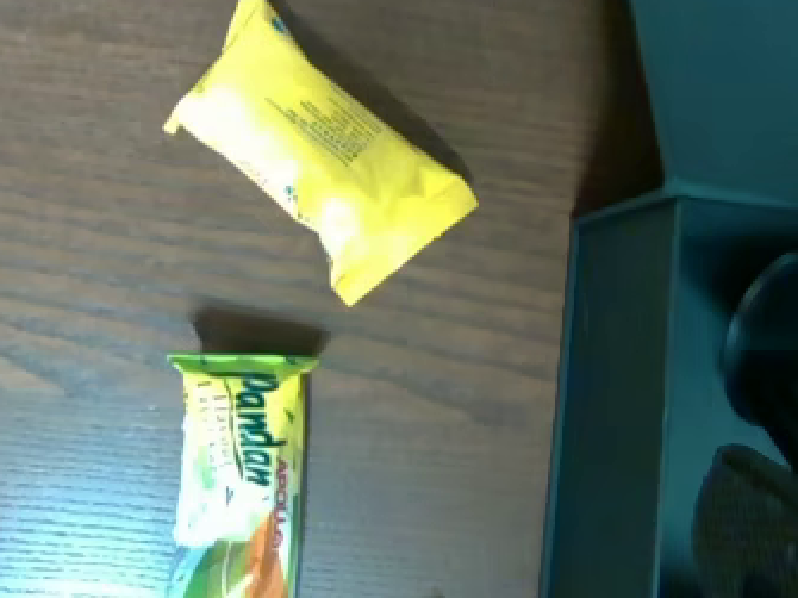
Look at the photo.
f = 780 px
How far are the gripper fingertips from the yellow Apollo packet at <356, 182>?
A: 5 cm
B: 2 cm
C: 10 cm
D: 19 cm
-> D
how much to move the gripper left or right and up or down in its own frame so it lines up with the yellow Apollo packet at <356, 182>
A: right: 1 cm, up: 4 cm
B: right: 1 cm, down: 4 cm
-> B
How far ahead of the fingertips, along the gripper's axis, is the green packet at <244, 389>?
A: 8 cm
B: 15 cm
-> B
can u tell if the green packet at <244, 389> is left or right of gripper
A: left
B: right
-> A
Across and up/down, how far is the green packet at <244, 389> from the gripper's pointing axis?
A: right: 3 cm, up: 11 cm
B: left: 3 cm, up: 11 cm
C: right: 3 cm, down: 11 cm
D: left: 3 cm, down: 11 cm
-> D
